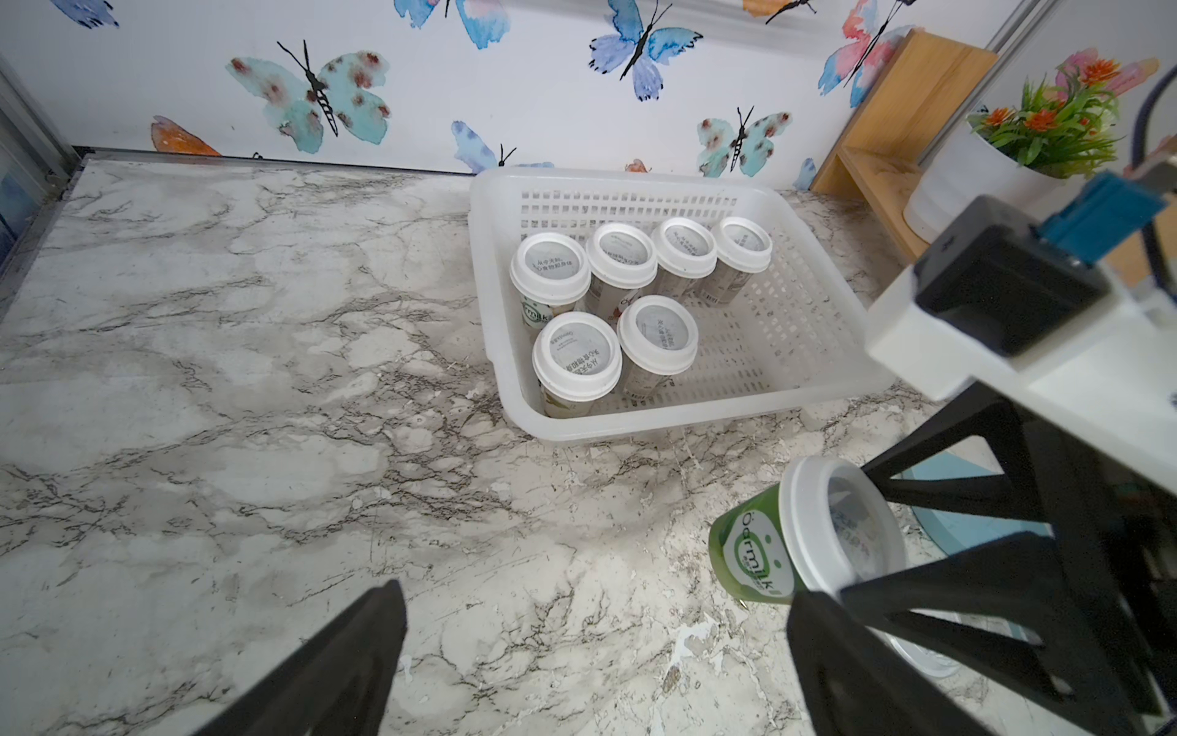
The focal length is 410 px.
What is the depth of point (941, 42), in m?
0.564
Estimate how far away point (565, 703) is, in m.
0.272
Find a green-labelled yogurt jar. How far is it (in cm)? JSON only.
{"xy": [764, 554], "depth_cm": 19.0}
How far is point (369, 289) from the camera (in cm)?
40.9
